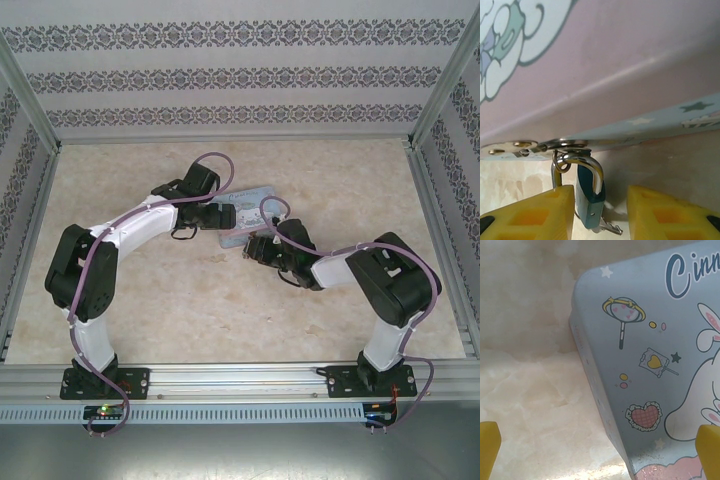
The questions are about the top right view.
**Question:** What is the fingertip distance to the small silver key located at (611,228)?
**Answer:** Something like 1.1in.

